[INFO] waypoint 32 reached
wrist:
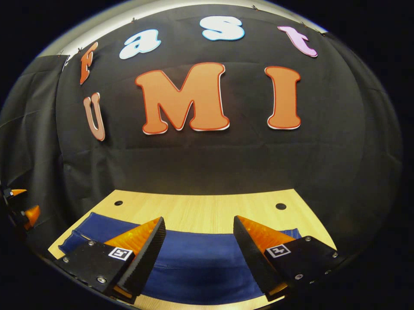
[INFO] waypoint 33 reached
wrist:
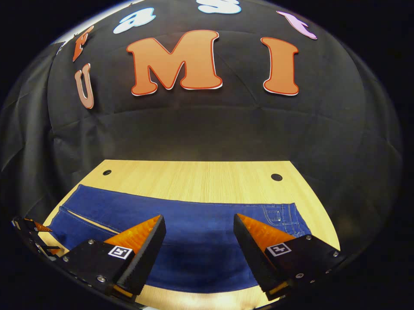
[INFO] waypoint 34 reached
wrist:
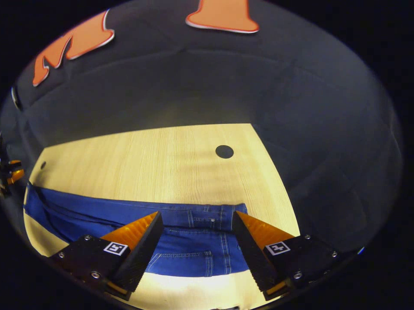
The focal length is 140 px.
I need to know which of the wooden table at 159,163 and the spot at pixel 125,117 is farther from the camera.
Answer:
It would be the spot at pixel 125,117.
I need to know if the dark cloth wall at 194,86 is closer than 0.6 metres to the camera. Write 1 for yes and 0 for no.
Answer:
1
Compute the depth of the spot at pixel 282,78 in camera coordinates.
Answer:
The camera is 0.319 metres from the spot at pixel 282,78.
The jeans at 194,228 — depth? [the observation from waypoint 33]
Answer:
Estimated at 0.323 metres.
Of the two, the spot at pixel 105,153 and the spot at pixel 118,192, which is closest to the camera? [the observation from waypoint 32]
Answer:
The spot at pixel 105,153 is closer.
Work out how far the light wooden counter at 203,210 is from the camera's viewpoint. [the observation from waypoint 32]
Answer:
Approximately 0.545 metres.
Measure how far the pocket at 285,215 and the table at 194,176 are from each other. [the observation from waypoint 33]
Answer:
Roughly 0.382 metres in a straight line.
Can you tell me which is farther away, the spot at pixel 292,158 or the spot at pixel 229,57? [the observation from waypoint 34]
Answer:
The farther one is the spot at pixel 292,158.
